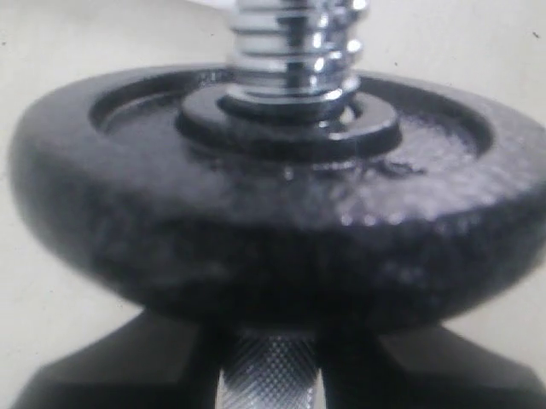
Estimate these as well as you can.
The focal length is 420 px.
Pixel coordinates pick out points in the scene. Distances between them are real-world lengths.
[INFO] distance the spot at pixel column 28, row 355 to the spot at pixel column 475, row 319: 23.2 cm
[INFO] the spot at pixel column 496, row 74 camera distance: 24.8 cm
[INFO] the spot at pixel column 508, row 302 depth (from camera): 22.2 cm
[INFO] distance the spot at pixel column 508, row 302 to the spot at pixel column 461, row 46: 14.7 cm
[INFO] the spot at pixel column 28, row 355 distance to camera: 21.8 cm
